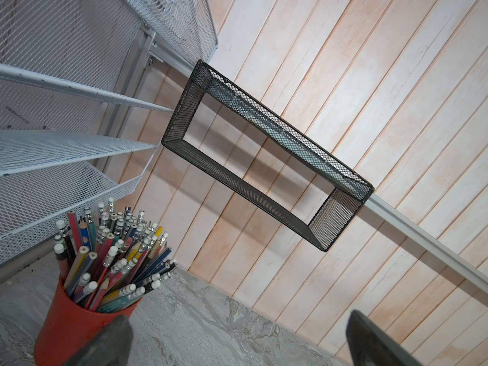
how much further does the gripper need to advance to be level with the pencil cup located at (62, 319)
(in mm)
87
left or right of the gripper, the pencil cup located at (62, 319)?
left
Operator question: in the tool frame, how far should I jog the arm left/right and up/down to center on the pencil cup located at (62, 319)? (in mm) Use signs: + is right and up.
-185, -120
